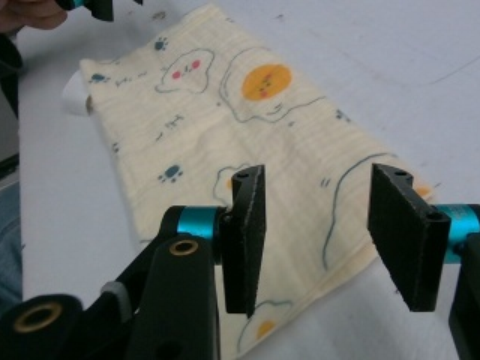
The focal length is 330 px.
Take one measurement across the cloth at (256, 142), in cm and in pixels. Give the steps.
Actual size ≈ 13.8 cm
Edge pixels: (135, 226), (325, 96)
Apparent size = √((325 − 135)² + (226 − 96)²) = 230 px
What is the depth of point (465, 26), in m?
0.234
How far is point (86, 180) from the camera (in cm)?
23.2
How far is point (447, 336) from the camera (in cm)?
12.7
